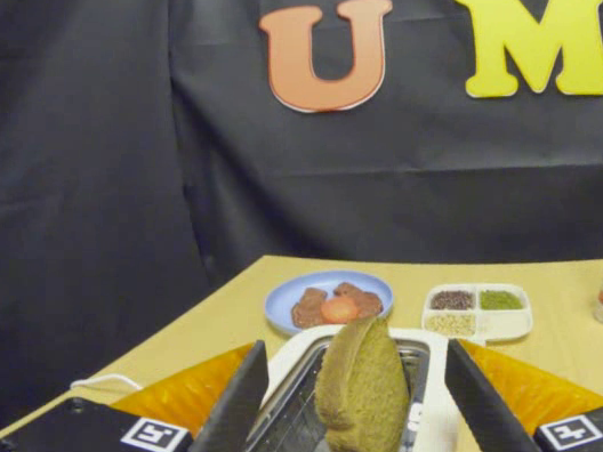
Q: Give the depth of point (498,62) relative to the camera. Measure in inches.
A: 24.8 in.
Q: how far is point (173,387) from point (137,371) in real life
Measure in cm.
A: 44.2 cm.
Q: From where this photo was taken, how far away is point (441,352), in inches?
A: 8.3 in.
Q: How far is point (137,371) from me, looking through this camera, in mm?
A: 457 mm.
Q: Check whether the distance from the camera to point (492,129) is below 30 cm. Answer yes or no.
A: No.
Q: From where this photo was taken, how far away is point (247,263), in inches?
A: 37.3 in.
